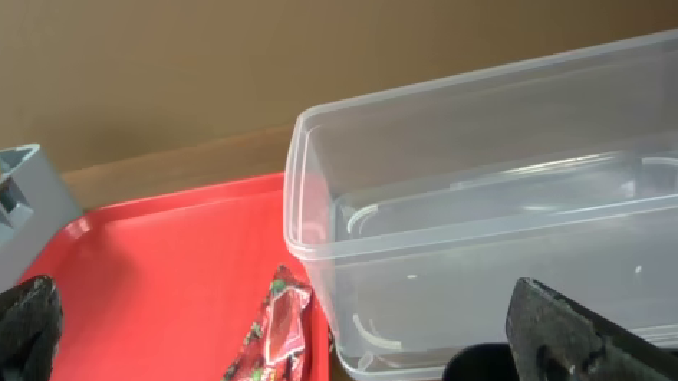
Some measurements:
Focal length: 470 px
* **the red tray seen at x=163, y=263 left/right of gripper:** left
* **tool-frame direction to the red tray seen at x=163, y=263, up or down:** down
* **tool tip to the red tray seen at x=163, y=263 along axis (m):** 0.264
